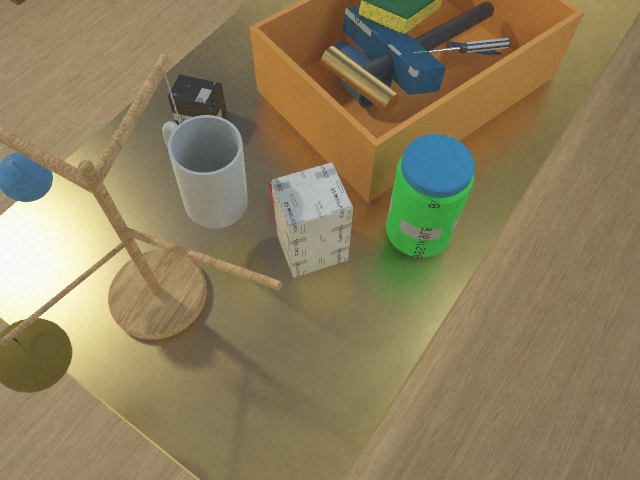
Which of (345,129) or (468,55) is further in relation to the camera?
(468,55)

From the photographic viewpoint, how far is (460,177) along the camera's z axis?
24.48 inches

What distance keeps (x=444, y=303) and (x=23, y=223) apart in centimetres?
55.7

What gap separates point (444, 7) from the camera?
976 millimetres

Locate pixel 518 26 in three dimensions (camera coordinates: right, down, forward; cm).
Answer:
(30.6, -32.9, 89.2)

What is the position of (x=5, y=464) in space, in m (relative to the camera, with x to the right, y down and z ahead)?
(-0.746, 0.533, 1.372)

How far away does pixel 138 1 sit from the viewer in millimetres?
2195

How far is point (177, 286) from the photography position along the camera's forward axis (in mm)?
705

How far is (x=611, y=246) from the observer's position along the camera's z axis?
1.67 metres

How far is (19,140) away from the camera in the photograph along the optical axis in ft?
1.68

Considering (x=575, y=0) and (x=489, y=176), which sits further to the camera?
(x=575, y=0)

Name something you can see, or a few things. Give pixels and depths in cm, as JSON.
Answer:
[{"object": "screwdriver", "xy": [479, 46], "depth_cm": 81.3}, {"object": "jar", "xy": [429, 194], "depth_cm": 62.2}]

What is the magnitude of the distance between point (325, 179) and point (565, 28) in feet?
1.39

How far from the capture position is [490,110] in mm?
831

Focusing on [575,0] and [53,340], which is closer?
[53,340]

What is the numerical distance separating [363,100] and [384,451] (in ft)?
2.94

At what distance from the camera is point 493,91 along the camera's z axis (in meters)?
0.79

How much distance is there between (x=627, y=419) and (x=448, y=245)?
1.00m
